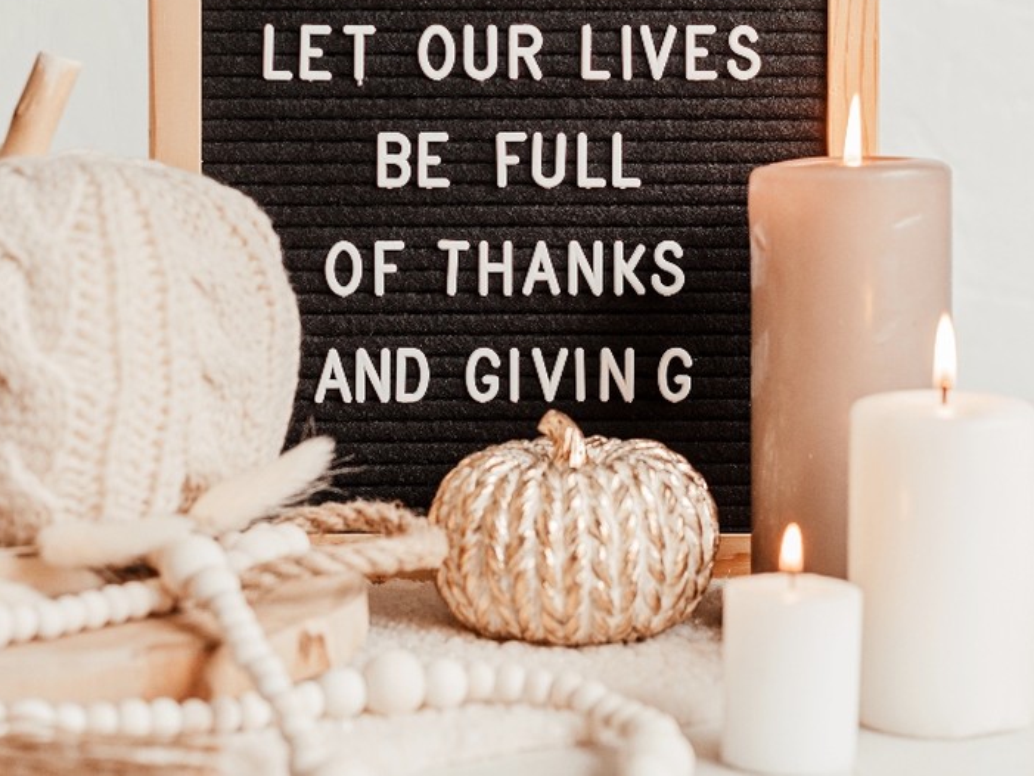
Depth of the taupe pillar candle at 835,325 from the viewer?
approx. 92.2 centimetres
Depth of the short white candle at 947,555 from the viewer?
approx. 81.9 centimetres
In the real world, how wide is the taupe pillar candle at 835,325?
approx. 6.7 centimetres
